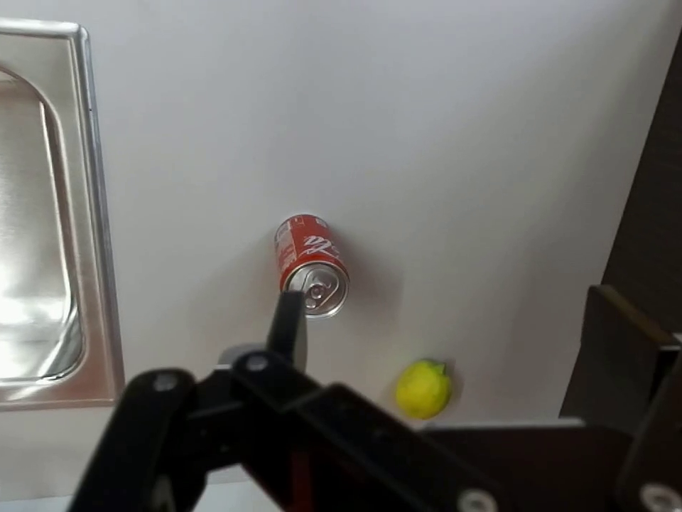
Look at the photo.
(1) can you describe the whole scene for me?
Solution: the view looks down on a light grey counter with a red soda can near the middle and a yellow, lemon-like object closer to the gripper. part of a stainless steel sink is on the left, and there's a dark area along the right side. black gripper parts cover much of the bottom of the view.
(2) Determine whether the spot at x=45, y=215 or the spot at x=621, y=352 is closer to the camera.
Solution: Looks like the spot at x=621, y=352.
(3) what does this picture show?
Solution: a black robot gripper is over a pale countertop with a red soda can, a yellow lemon-like object and part of a metal sink.
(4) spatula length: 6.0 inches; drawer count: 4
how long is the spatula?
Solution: the spatula is 6.0 inches long.
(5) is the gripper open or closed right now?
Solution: it looks open
